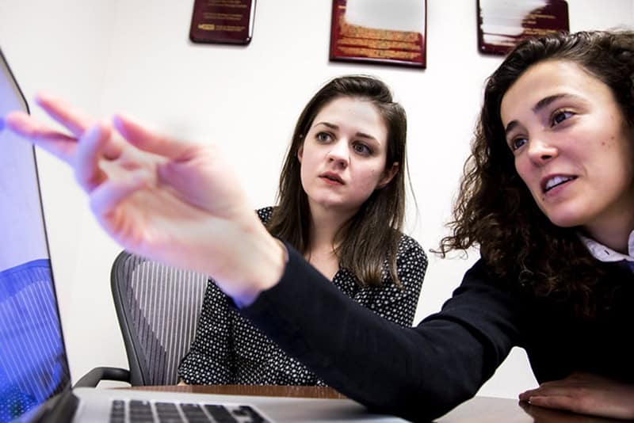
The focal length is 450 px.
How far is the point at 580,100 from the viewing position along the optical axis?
649 mm

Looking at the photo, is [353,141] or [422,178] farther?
[422,178]

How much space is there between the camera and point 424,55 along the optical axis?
1.54 metres

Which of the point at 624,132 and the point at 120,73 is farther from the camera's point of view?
the point at 120,73

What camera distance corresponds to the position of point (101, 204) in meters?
0.28

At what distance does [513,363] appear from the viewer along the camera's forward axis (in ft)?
4.50

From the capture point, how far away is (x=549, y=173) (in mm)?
641

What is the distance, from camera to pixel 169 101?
1514mm

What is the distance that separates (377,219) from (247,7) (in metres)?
0.99

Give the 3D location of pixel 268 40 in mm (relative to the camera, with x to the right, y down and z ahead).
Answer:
(-170, -595, 1559)

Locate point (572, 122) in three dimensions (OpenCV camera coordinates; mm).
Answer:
(363, -127, 636)

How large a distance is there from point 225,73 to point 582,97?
1.17m

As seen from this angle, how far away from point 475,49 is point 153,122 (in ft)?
5.07

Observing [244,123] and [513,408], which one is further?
[244,123]

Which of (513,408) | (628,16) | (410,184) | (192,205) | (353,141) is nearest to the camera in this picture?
(192,205)

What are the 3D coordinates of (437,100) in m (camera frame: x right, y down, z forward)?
(0.41, -0.38, 1.53)

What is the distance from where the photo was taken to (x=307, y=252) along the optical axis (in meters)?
1.04

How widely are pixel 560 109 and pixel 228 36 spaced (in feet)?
3.95

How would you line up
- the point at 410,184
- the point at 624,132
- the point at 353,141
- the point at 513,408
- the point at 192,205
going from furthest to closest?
the point at 410,184, the point at 353,141, the point at 624,132, the point at 513,408, the point at 192,205

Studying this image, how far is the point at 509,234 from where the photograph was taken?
0.76 metres

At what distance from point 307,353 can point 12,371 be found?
0.69ft

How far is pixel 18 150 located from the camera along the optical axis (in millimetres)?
385

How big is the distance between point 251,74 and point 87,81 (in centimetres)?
51
